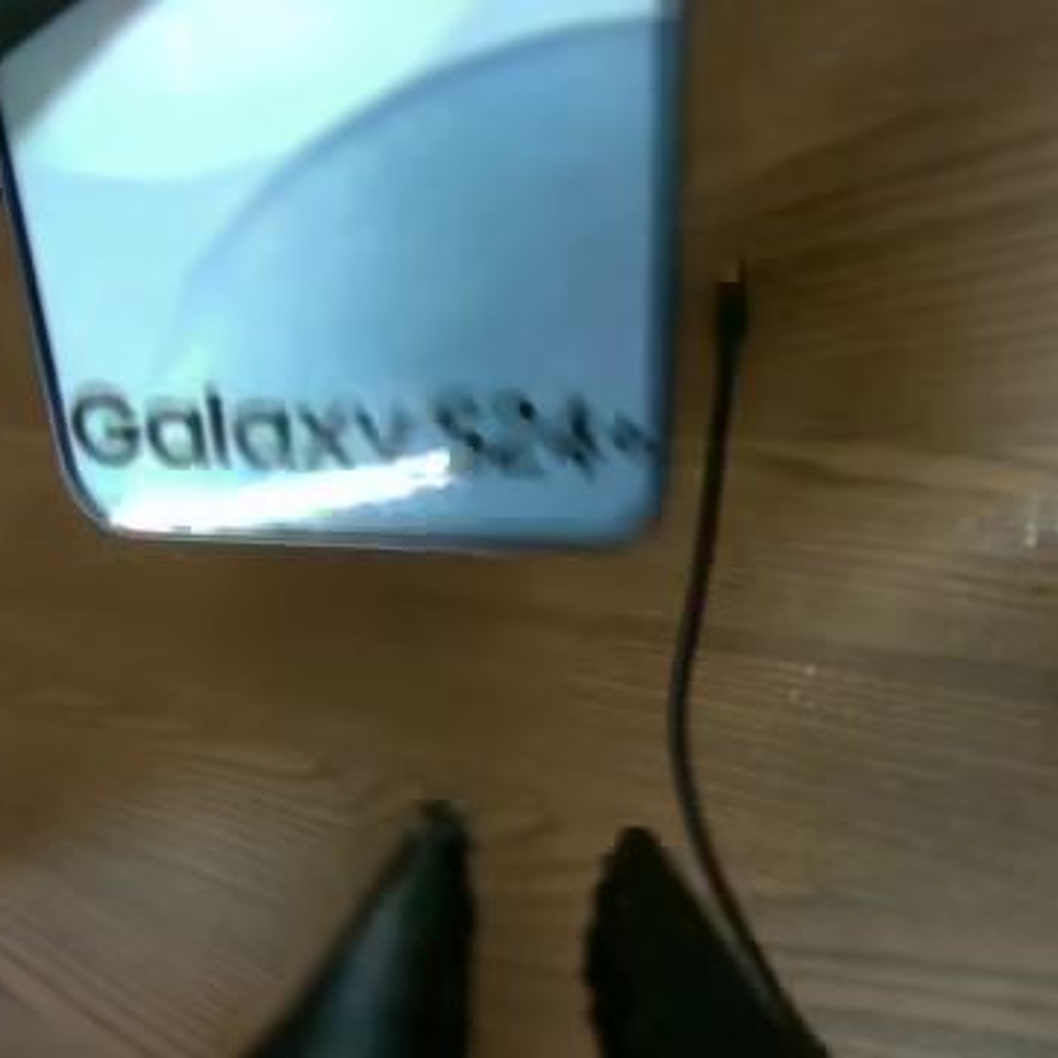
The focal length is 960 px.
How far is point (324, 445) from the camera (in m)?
0.118
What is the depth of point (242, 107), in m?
0.105
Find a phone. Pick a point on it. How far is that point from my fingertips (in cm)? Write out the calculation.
Where the fingertips would meet: pixel (557, 875), depth ≈ 9.5 cm
Phone: pixel (342, 189), depth ≈ 10.8 cm
Forward = object depth - fingertip depth = 10.8 - 9.5 = 1.3 cm
Right of the fingertips ≈ -2.4 cm
Down from the fingertips ≈ -7.3 cm
Straight-line distance = √(forward² + right² + down²) = √(1.3² + (-2.4)² + (-7.3)²) = 7.8 cm
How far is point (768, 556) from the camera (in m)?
0.361
